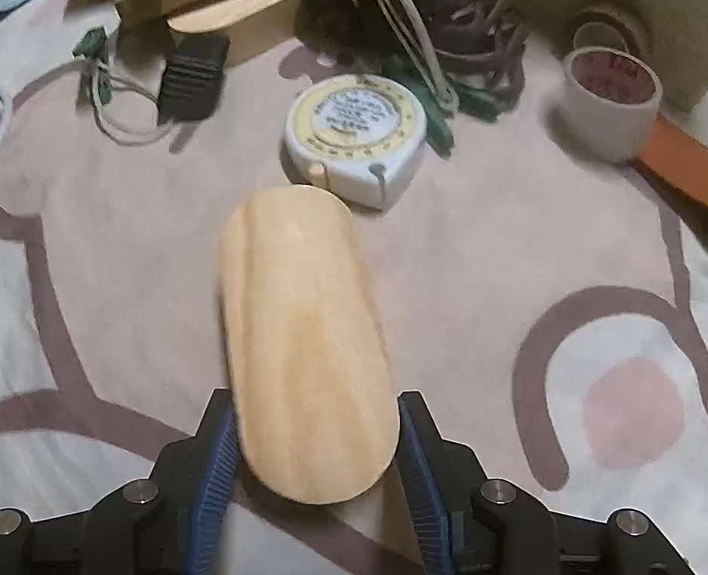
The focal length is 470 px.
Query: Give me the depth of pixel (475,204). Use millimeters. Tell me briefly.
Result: Depth: 159 mm.
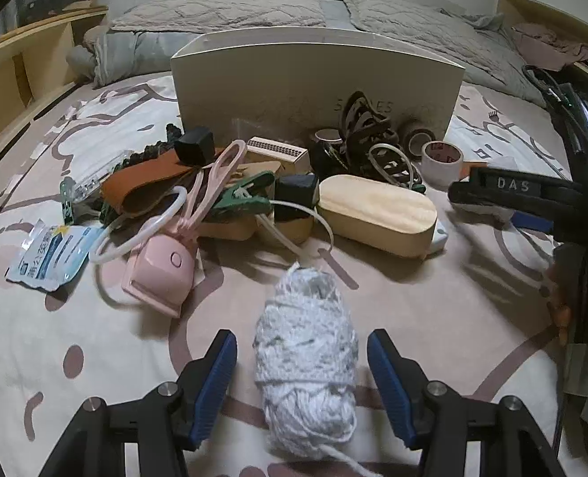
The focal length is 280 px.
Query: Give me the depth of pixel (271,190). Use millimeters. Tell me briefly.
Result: Depth: 165 mm.
